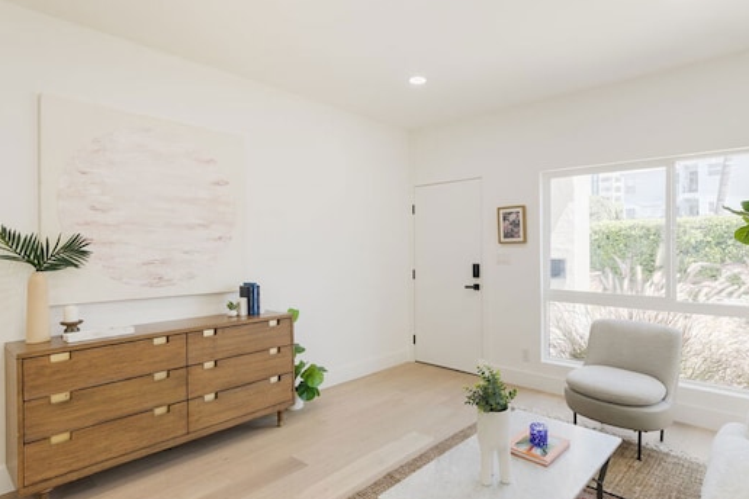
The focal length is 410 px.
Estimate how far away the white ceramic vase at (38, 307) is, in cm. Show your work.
Opposite edges: (37, 271), (37, 343)
Actual size ≈ 39.2 cm
Size in the image = 343 - 271 = 72 px
Depth = focal length × actual size / size in the image = 410 × 39.2 / 72 = 223.2 cm
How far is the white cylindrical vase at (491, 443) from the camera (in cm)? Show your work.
Opposite edges: (493, 411), (493, 484)
Actual size ≈ 29.3 cm
Size in the image = 484 - 411 = 73 px
Depth = focal length × actual size / size in the image = 410 × 29.3 / 73 = 164.6 cm
